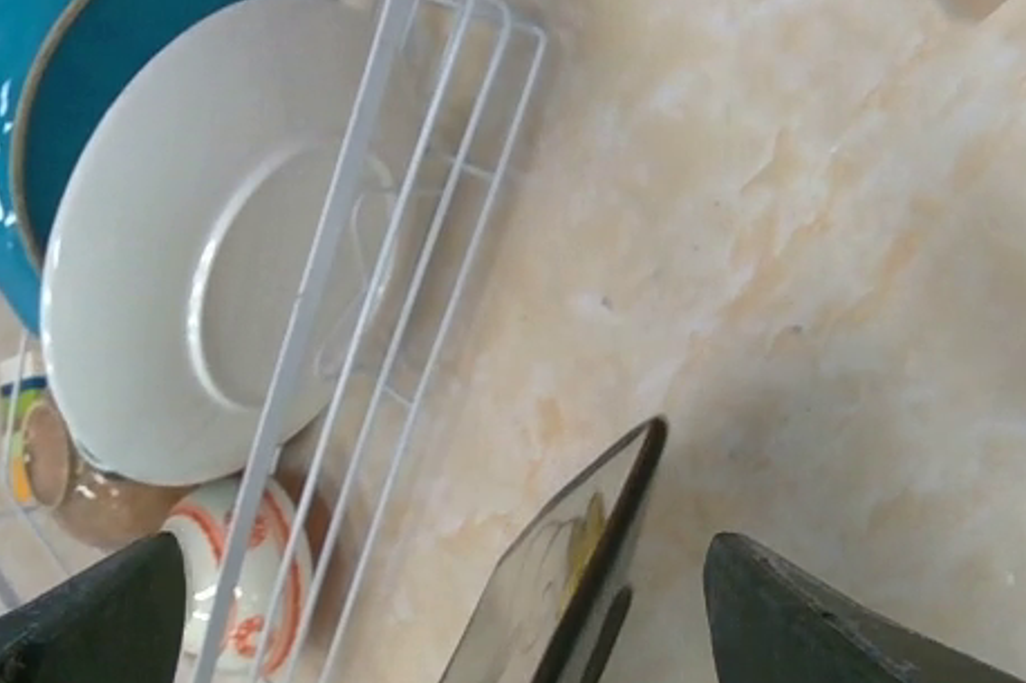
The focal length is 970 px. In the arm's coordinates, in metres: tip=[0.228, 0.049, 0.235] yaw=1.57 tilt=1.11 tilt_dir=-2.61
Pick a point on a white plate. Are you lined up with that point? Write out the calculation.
White plate: pixel (202, 171)
Spot straight below the gripper: (955, 492)
Offset right in the image: about -0.173 m
Offset up in the image: about 0.102 m
Image right, in the arm's axes = (cos(yaw), sin(yaw)) = (cos(1.57), sin(1.57)) = (0.001, 1.000)
Image up, in the arm's axes = (-sin(yaw), cos(yaw)) = (-1.000, 0.001)
Move = offset right * image right + offset up * image up = -0.173 * (0.001, 1.000) + 0.102 * (-1.000, 0.001) = (-0.102, -0.173) m
New position = tip + move = (0.228, 0.049) + (-0.102, -0.173) = (0.126, -0.124) m
Distance to move = sqrt((-0.102)^2 + (-0.173)^2) = 0.201 m
Lined up (within 0.02 m)? 0.201 >= 0.02, so no
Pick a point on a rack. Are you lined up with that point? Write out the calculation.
Rack: pixel (453, 32)
Spot straight below the gripper: (955, 492)
Offset right in the image: about -0.209 m
Offset up in the image: about 0.203 m
Image right, in the arm's axes = (cos(yaw), sin(yaw)) = (cos(1.57), sin(1.57)) = (0.001, 1.000)
Image up, in the arm's axes = (-sin(yaw), cos(yaw)) = (-1.000, 0.001)
Move = offset right * image right + offset up * image up = -0.209 * (0.001, 1.000) + 0.203 * (-1.000, 0.001) = (-0.203, -0.209) m
New position = tip + move = (0.228, 0.049) + (-0.203, -0.209) = (0.025, -0.160) m
Distance to move = sqrt((-0.203)^2 + (-0.209)^2) = 0.291 m
Lined up (within 0.02 m)? 0.291 >= 0.02, so no
